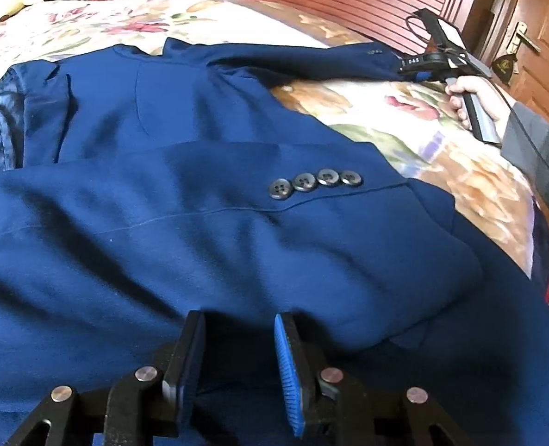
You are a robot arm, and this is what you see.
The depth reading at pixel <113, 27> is 44cm.
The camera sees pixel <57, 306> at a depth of 9cm.
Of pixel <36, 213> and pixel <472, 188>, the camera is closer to pixel <36, 213>.
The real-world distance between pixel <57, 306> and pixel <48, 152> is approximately 14cm.
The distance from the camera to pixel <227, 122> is 20cm.
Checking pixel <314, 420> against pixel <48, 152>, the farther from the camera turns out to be pixel <48, 152>.
